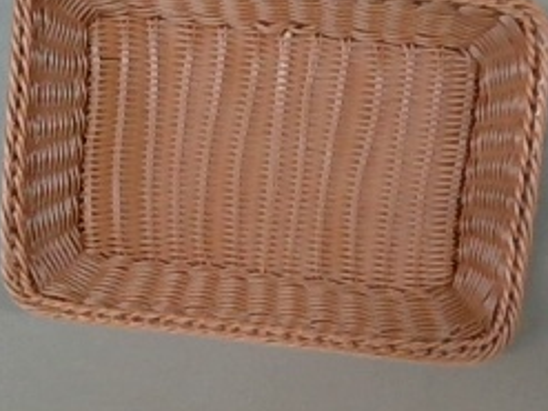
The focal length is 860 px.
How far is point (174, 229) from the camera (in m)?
0.62
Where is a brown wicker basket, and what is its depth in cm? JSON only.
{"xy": [274, 152], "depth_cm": 61.1}
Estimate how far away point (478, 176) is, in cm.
59.8
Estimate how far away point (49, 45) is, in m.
0.57
